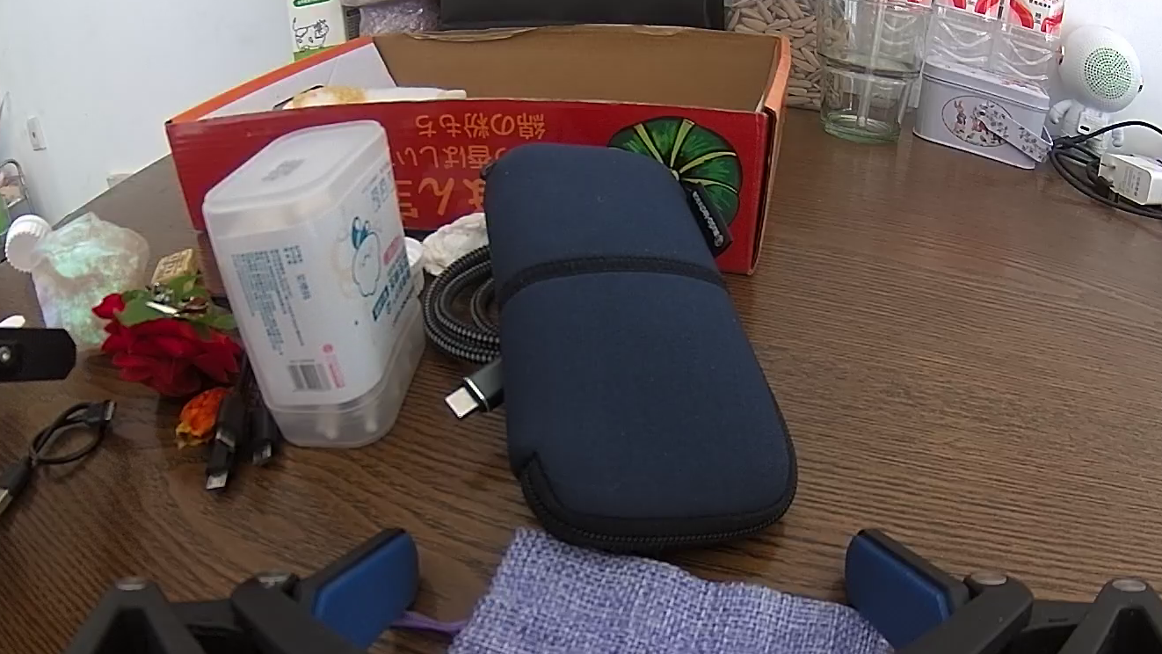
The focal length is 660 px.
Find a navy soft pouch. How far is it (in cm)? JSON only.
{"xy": [645, 429], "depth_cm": 14.7}
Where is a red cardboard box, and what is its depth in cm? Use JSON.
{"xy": [656, 87], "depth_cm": 43.1}
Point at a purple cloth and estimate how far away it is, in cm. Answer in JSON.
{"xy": [572, 631], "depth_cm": 13.3}
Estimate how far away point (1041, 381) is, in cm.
21.6
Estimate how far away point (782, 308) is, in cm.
24.9
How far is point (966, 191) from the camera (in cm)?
36.8
